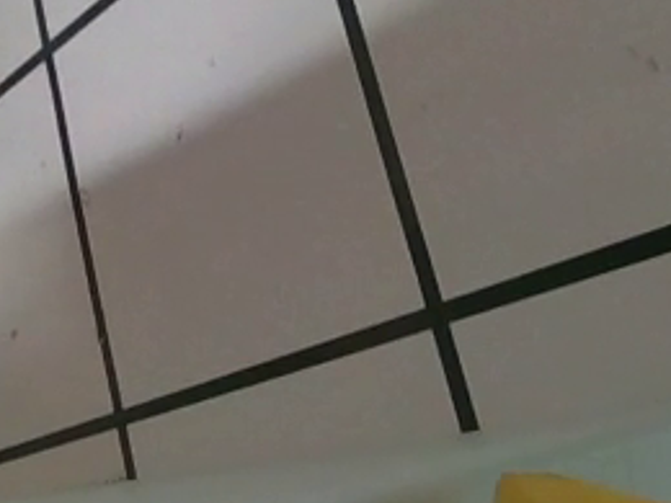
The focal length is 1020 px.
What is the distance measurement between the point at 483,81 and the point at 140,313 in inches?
4.22

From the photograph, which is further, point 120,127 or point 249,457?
point 120,127

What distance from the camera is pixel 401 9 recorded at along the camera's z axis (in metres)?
0.189

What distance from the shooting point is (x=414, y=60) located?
18.8 centimetres

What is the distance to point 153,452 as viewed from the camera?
9.56 inches

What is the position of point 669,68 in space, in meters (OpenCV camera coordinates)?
(0.050, -0.028, 0.157)

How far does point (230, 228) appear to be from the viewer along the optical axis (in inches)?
8.75

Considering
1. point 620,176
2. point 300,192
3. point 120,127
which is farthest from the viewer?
point 120,127

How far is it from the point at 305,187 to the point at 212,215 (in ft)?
0.094

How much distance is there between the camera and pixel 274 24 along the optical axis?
211 millimetres

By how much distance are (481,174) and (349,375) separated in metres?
0.048

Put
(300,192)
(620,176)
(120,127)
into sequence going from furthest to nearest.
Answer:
(120,127) → (300,192) → (620,176)

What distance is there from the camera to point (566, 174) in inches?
6.66

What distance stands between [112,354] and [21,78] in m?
0.084

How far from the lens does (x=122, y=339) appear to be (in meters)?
0.249

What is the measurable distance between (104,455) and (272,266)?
77 mm

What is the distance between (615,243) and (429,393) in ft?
0.147

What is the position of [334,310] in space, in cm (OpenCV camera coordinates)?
(-0.1, 1.1, 20.3)

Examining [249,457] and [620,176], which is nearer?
[620,176]

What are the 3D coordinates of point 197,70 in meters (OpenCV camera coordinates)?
(-0.031, -0.041, 0.228)

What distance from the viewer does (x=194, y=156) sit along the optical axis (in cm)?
22.9

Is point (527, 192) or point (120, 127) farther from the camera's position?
point (120, 127)

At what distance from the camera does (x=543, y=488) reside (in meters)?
0.090
